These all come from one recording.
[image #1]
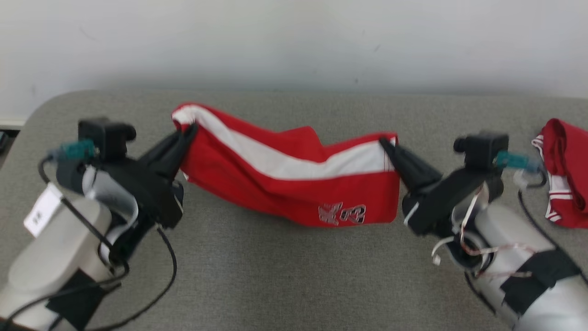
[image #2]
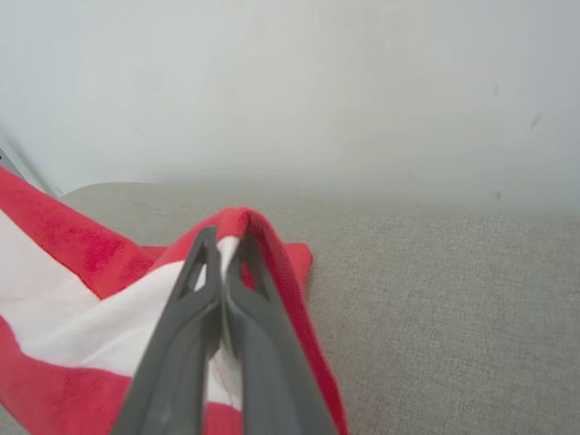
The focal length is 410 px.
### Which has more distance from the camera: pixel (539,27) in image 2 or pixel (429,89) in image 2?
pixel (429,89) in image 2

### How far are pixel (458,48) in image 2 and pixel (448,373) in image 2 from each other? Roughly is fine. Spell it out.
two hundred ninety millimetres

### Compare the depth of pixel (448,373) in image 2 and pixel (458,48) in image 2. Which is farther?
pixel (458,48) in image 2

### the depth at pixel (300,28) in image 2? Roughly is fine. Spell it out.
four hundred forty-one millimetres

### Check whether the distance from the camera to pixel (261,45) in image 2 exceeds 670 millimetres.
nope

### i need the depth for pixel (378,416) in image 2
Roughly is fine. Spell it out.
two hundred thirty millimetres

